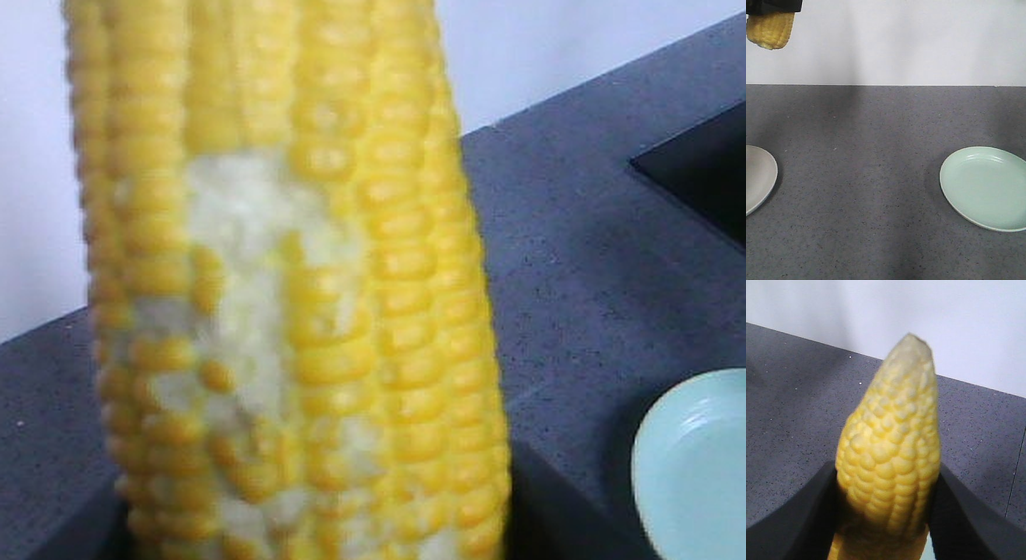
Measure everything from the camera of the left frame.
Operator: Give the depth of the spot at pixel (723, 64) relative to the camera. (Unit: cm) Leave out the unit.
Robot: 84.6
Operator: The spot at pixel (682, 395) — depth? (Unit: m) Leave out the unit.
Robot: 0.538
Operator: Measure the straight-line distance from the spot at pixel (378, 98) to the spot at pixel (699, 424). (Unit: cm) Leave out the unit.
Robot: 50.8
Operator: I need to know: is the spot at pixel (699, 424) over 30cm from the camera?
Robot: Yes.
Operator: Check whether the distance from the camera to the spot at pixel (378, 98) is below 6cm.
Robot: No.
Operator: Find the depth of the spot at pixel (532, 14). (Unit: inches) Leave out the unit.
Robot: 27.2
